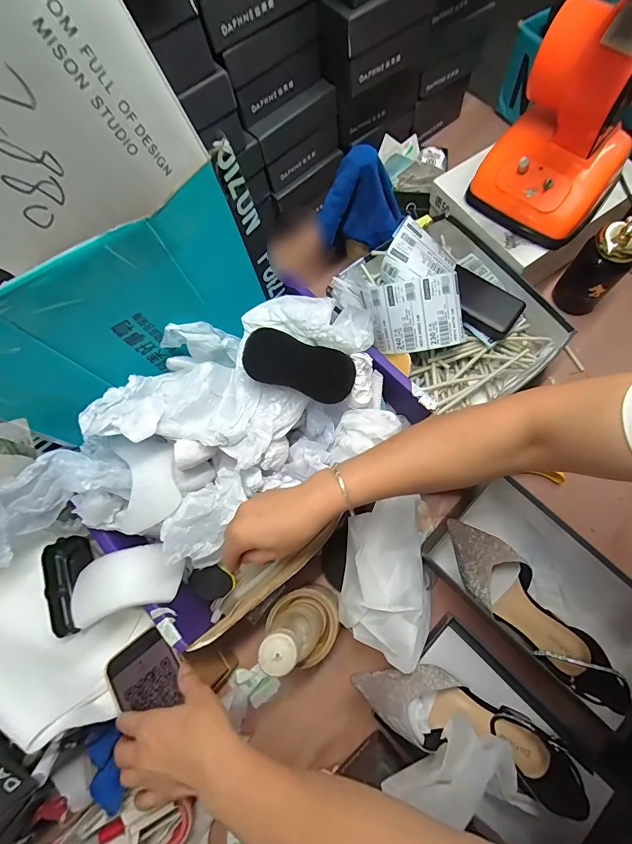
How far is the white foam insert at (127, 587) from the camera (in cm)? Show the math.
Edge pixels: (71, 600), (183, 564)
Physical size across the view ≈ 13.1 cm
Size in the image = √((183 − 71)² + (600 − 564)²) = 118 px
Focal length ≈ 370 px
Depth = focal length × physical size ÷ size in the image = 370 × 13.1 ÷ 118 = 41.1 cm
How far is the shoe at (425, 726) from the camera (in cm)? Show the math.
Edge pixels: (354, 676), (589, 813)
Physical size across the view ≈ 31.8 cm
Size in the image = √((589 − 354)² + (813 − 676)²) = 272 px
Depth = focal length × physical size ÷ size in the image = 370 × 31.8 ÷ 272 = 43.3 cm
